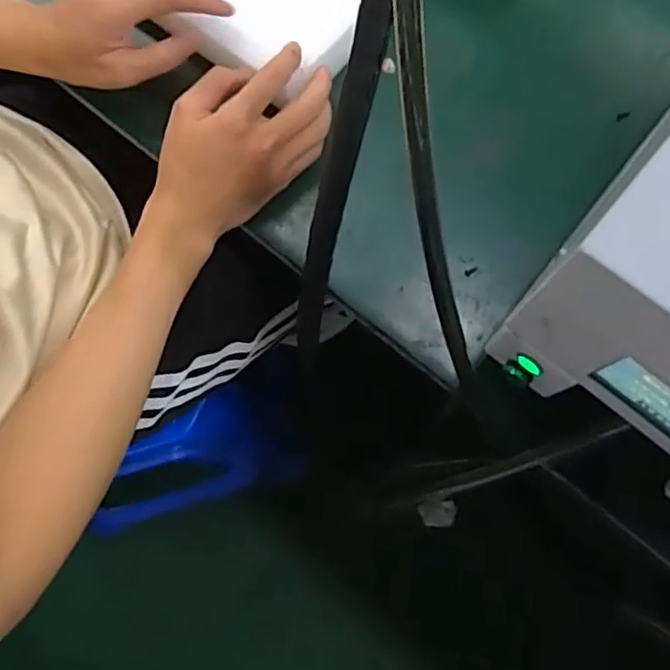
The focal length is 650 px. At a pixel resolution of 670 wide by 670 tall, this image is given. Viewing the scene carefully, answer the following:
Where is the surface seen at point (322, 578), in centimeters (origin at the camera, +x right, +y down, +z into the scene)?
(-2.3, 46.4, 138.3)

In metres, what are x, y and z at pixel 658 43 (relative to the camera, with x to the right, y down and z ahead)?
(0.252, -0.229, 0.471)

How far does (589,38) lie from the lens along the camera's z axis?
1.611ft

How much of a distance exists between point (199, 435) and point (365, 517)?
78.5cm

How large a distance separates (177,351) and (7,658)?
1.012m

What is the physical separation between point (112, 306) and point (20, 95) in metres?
0.264

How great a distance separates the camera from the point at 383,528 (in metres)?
1.417

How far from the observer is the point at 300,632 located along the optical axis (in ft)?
4.335

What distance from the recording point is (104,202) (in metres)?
0.554

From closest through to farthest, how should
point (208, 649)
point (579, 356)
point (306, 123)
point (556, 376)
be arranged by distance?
point (579, 356), point (556, 376), point (306, 123), point (208, 649)

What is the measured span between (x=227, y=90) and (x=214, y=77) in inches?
0.64

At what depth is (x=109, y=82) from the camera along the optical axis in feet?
1.538

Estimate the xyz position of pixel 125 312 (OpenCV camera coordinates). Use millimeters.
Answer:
(-145, -19, 460)

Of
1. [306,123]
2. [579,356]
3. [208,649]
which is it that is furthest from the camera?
[208,649]

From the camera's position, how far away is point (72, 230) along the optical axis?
1.726 feet

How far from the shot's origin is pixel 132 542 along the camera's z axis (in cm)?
139.0

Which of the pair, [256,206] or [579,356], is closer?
[579,356]

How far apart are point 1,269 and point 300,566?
1.073 metres

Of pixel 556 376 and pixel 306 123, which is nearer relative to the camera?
pixel 556 376

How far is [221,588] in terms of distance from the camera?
136.2 centimetres

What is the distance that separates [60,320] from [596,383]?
1.211ft

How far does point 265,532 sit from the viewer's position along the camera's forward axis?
1.417m
